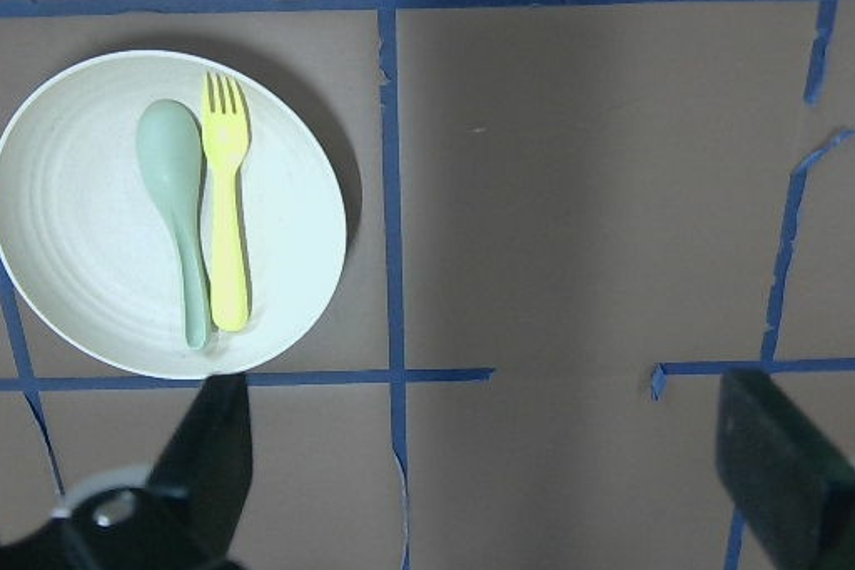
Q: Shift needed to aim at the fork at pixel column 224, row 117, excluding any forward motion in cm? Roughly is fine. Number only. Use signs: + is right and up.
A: -13, 3
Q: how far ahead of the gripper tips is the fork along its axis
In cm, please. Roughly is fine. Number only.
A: 28
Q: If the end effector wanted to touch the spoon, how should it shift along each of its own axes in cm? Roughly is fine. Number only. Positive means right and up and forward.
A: -16, 1, 28
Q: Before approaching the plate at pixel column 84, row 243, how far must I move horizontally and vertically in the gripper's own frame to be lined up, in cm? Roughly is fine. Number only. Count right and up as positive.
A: -22, -5
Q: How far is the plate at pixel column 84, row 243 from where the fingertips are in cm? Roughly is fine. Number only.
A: 38
